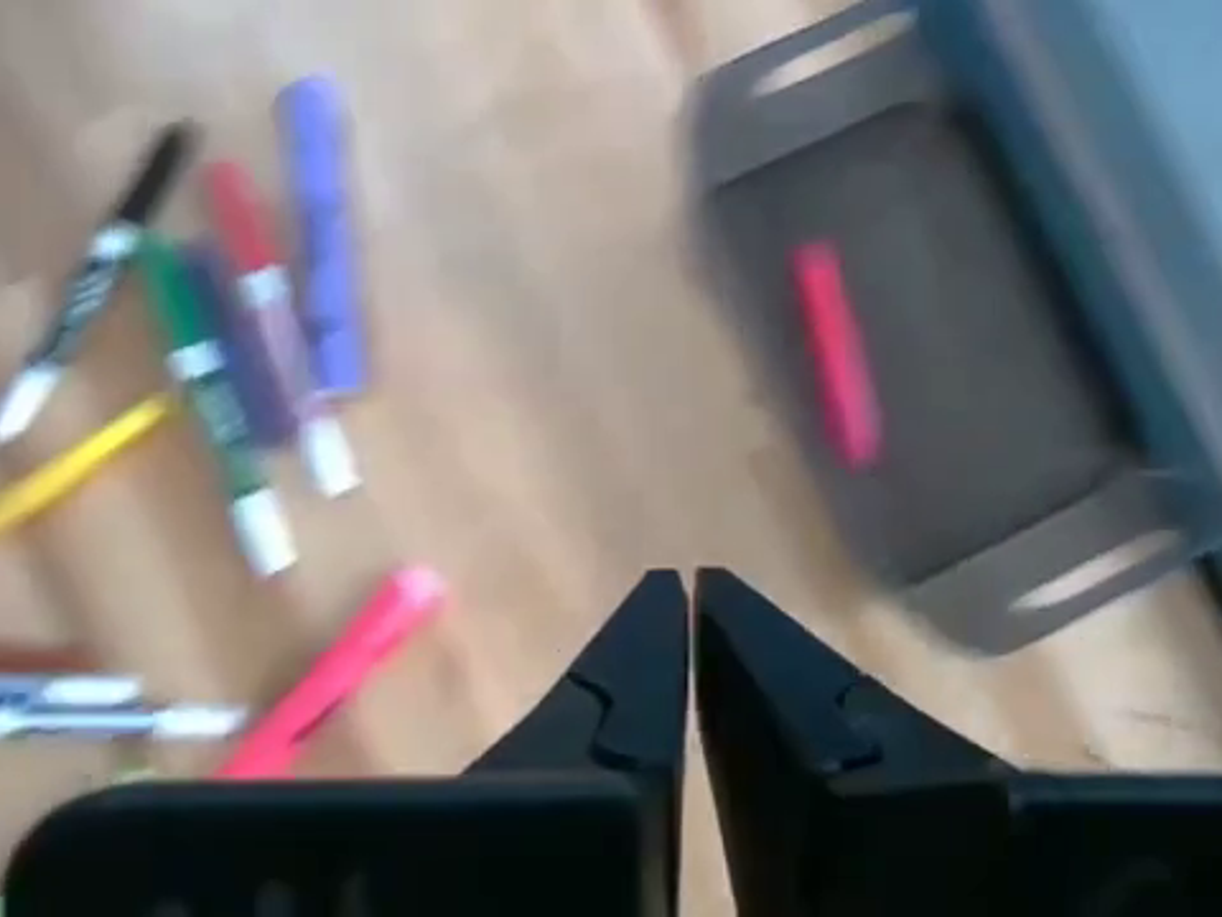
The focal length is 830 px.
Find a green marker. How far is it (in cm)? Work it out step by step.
Location: (197, 365)
Edges: (152, 236), (273, 574)
Size in the image = √((273 - 152)² + (574 - 236)²) = 359 px
True size ≈ 13.6 cm
Distance = focal length × true size / size in the image = 830 × 13.6 / 359 = 31.4 cm
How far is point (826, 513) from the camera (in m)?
0.318
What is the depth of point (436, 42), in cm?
32.6
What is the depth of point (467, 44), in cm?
32.6
